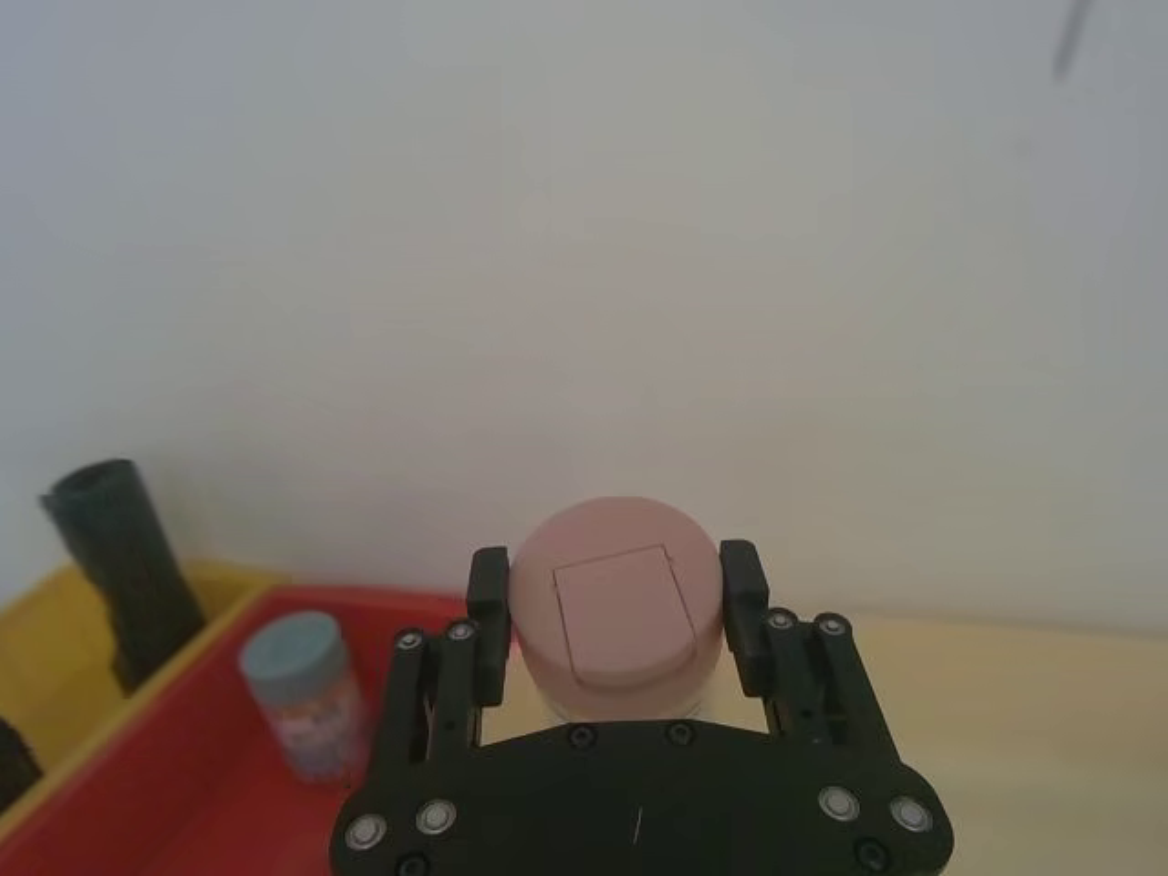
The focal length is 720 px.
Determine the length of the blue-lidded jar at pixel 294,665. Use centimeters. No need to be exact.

9 cm.

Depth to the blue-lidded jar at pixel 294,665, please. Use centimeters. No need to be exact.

35 cm.

